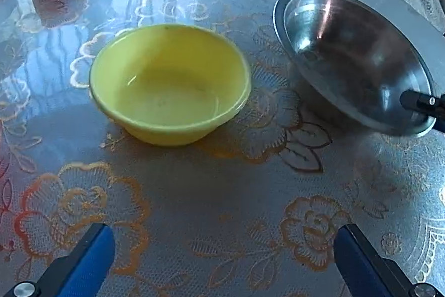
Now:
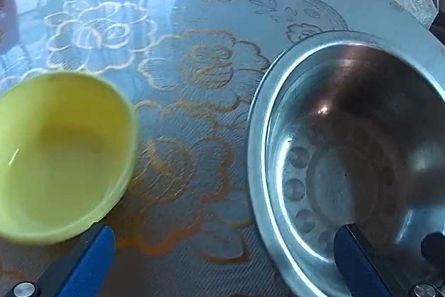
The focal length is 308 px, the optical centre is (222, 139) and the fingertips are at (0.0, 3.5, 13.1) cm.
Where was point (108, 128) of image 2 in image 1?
[214, 72]
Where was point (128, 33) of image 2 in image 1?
[207, 10]
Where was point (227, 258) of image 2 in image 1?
[308, 169]
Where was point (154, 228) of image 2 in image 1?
[252, 145]
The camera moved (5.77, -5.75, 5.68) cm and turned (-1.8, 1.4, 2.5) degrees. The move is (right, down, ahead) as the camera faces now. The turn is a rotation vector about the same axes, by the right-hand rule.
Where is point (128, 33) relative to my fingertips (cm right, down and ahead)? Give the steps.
Same point in image 1: (207, 10)
Lens distortion: too large to triangulate
Depth by eye ≈ 27.6 cm
Right of the camera ≈ -9.2 cm
Down from the camera ≈ -10.3 cm
From the fingertips = (right, down, depth) - fingertips = (-9.2, -10.3, 27.6) - (0.0, 3.5, 13.1) = (-9.2, -13.8, 14.5) cm
Between the fingers? no
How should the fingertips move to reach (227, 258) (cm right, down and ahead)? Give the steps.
Same point in image 1: (308, 169)
Lens distortion: small
Without the rotation = (308, 169) rotated by (1.8, -1.4, -2.5) degrees = (301, 156)
Shift in y = 156 - 258 = -102 px
Pixels from centre = 156 - 139 = 17 px
Depth = (focal length × move down - pixels from centre × move ahead) / shift = (308 × (-5.75) - 17 × 5.68) / (-102) = (-1771 - 96.56) / (-102) = -1867.56 / (-102) = 18.3 cm
Right of the camera ≈ 0.3 cm
Down from the camera ≈ 7.4 cm
From the fingertips = (right, down, depth) - fingertips = (0.3, 7.4, 18.3) - (0.0, 3.5, 13.1) = (0.3, 3.9, 5.2) cm
Between the fingers? no
